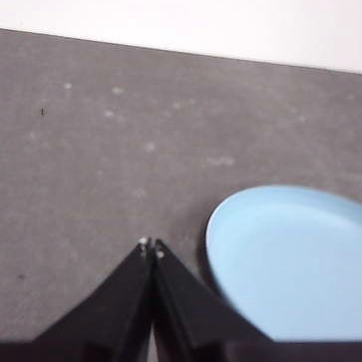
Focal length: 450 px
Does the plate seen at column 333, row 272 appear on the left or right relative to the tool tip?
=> From what I can see, right.
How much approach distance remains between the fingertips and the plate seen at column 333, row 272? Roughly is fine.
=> Close to 19 cm.
